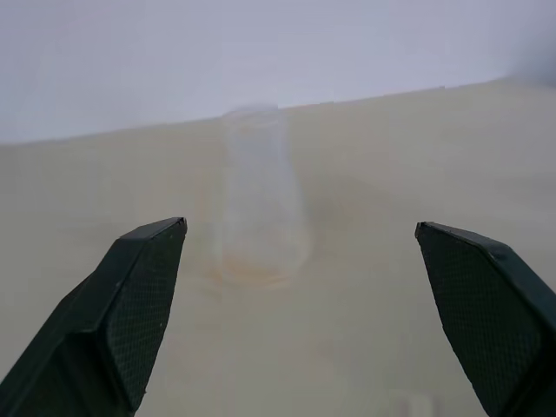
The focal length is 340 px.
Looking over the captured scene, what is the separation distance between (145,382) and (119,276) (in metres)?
0.025

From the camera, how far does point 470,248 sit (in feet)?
0.249

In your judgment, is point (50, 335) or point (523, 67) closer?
point (50, 335)

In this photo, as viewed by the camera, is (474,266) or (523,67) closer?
(474,266)

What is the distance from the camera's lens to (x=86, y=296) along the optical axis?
2.38 inches

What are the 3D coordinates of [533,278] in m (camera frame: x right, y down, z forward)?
(0.049, 0.013, 0.065)

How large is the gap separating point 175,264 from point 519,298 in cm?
7.7

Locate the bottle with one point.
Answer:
(258, 203)

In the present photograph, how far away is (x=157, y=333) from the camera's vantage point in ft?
0.253

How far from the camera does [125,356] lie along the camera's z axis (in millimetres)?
63

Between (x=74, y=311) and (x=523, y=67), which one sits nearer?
(x=74, y=311)

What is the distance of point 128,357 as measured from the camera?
0.209 ft

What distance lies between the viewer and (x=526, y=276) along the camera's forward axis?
65mm

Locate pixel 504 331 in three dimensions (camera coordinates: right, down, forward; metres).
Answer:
(0.043, 0.023, 0.065)

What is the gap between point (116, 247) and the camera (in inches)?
2.83

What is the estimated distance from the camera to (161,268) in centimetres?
8.0
